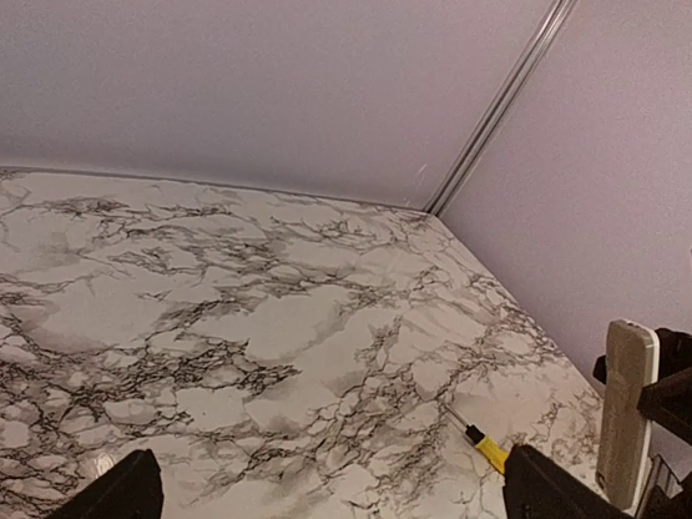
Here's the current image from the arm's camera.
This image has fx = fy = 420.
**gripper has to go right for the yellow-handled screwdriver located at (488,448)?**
yes

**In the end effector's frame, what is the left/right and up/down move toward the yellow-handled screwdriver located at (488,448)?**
right 16.7 cm and down 25.8 cm

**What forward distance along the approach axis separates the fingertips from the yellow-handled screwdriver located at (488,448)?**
around 21.7 cm

